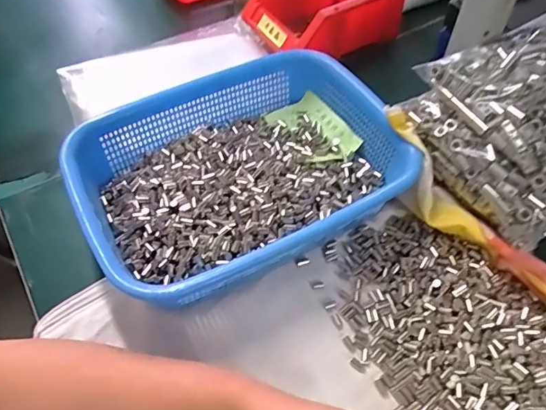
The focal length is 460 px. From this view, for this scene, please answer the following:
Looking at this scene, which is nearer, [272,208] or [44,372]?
[44,372]

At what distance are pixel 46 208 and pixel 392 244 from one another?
339 millimetres

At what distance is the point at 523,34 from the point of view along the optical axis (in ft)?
1.33

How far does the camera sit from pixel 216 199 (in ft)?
1.34

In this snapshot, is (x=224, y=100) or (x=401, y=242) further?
(x=224, y=100)

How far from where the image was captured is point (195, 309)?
1.267 feet

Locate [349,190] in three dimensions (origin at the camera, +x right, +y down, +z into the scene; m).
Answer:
(0.071, -0.014, 0.437)

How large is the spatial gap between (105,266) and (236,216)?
0.399ft

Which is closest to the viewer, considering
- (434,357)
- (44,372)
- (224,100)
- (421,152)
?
(44,372)

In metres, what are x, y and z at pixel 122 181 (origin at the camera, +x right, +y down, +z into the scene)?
(-0.145, -0.023, 0.439)

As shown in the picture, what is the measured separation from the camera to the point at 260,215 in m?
0.40

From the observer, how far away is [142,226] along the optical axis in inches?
15.67

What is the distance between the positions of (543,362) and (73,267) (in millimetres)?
400

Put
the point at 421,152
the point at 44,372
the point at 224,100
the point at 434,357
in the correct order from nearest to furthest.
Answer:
1. the point at 44,372
2. the point at 434,357
3. the point at 421,152
4. the point at 224,100

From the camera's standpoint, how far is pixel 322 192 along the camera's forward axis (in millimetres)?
427

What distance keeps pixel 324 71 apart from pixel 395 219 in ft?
0.55

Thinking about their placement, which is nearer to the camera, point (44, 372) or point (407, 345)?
point (44, 372)

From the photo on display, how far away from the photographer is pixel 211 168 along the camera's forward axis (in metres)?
0.43

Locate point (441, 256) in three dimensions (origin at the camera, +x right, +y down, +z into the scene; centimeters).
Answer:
(14.8, 4.6, 41.0)

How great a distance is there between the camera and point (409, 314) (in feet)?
1.26

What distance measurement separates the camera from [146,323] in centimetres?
38.1

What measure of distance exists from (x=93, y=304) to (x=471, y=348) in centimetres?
31.0

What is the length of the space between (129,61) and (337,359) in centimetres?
40.5
